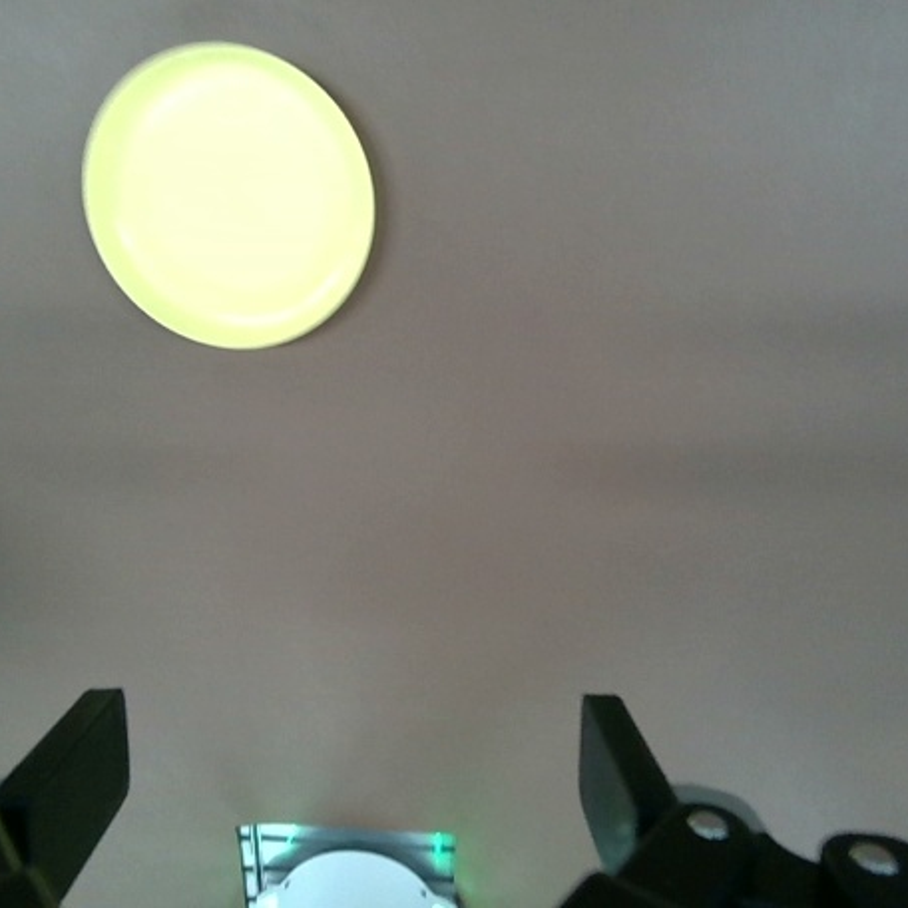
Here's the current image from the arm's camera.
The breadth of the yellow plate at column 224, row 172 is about 19 cm.
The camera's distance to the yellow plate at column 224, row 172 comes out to 49 cm.
